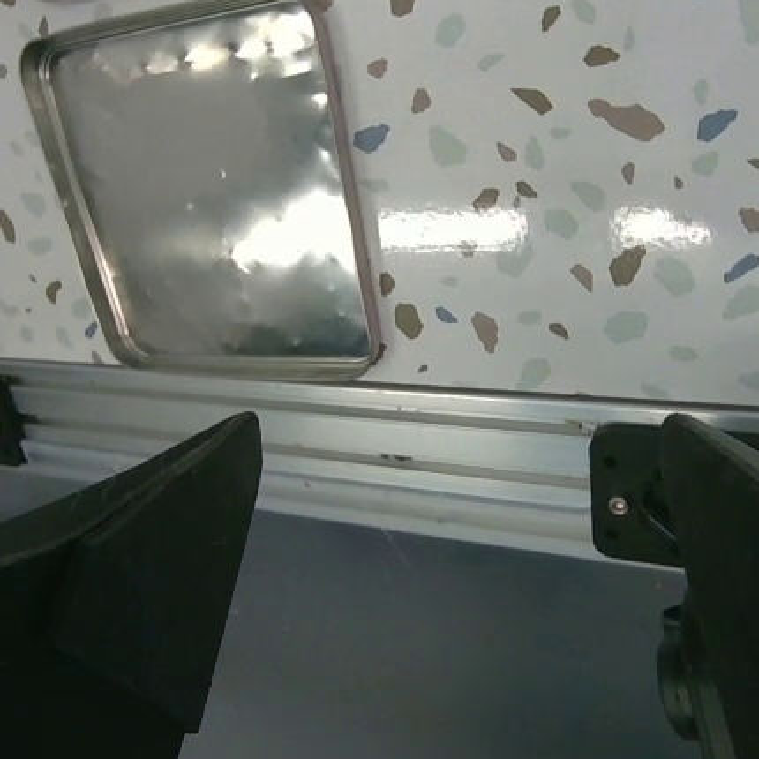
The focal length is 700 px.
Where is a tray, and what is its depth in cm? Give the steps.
Position in the image: (191, 129)
Edge pixels: (162, 9), (242, 374)
Size in pixels = sqrt((242 - 162)**2 + (374 - 9)**2) = 374 px
Real size ~ 19.1 cm
Depth = focal length * real size / size in pixels = 700 * 19.1 / 374 = 35.7 cm
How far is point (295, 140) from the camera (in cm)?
33.0
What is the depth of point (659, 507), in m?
0.325
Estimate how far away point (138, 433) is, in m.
0.449
